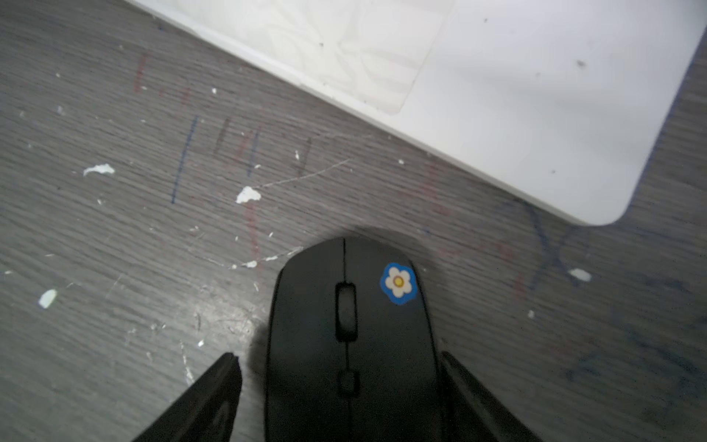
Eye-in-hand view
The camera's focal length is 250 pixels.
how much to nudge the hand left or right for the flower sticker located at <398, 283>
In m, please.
0.02 metres to the right or so.
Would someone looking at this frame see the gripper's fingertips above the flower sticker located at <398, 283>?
No.
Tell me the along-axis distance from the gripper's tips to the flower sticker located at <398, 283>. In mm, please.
6 millimetres or so.
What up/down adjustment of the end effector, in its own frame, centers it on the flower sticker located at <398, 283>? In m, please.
Shift 0.03 metres up.
